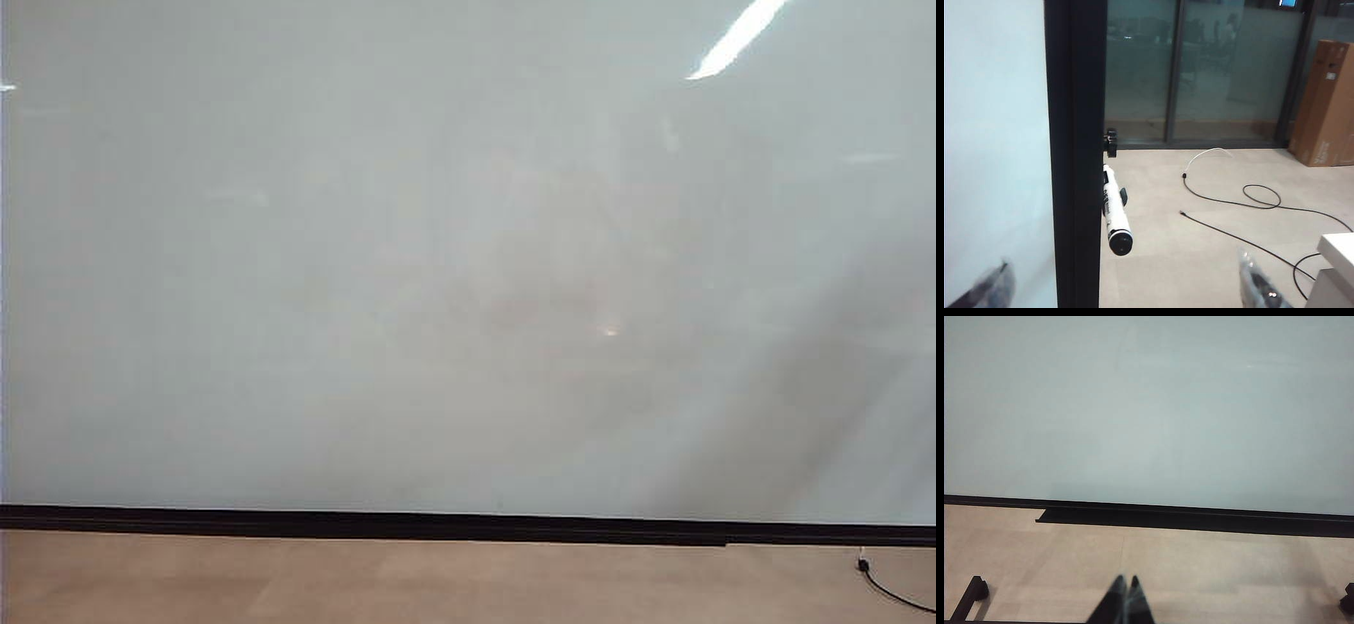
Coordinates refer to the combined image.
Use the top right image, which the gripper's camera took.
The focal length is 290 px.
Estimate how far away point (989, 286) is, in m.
0.08
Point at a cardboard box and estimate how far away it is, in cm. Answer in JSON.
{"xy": [1328, 102], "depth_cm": 222.3}
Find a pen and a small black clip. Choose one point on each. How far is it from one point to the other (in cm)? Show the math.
Pen: at (1113, 215), depth ≈ 20.3 cm
Small black clip: at (1111, 142), depth ≈ 21.1 cm
Difference in the image plane ≈ 5.2 cm
Depth difference = 21.1 - 20.3 = 0.8 cm
Total distance = sqrt(difference in the image plane^2 + depth difference^2) = sqrt(5.2^2 + 0.8^2) = 5.3 cm
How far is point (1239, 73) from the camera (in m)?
2.37
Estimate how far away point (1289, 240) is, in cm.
152.0
